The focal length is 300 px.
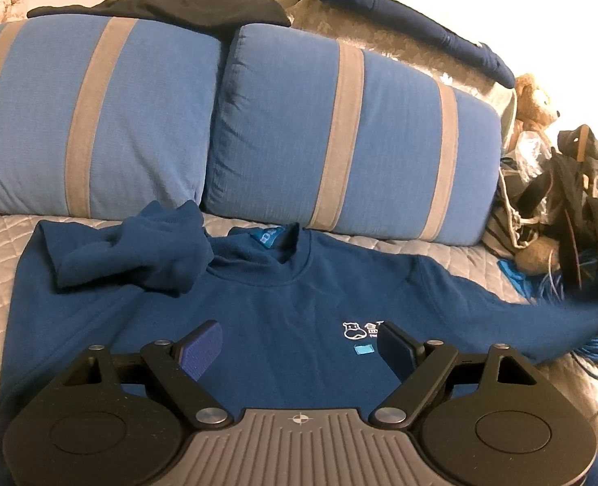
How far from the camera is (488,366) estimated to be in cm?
7.3

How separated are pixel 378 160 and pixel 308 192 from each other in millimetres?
123

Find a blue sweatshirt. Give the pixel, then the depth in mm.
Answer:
[270, 311], 299 mm

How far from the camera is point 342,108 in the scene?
0.41 meters

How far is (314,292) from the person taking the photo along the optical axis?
1.127 ft

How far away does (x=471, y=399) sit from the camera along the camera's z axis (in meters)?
0.06

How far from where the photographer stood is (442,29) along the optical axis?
44.0 centimetres

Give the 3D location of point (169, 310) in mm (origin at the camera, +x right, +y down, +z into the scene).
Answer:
(-115, 59, 248)

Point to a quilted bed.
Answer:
(2, 246)

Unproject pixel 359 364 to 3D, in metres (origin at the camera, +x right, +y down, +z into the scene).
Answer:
(0.057, 0.114, 0.266)

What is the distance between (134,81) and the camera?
317 millimetres

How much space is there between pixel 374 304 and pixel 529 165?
21.42 inches

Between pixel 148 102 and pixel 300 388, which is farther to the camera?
pixel 148 102

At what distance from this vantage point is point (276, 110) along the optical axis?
39.1cm

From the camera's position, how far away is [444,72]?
0.55 meters

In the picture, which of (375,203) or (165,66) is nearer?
(165,66)

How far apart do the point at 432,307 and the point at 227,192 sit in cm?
32.2

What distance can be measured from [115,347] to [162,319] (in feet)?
0.17

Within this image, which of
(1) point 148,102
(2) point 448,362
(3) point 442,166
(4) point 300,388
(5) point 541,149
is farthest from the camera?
(5) point 541,149
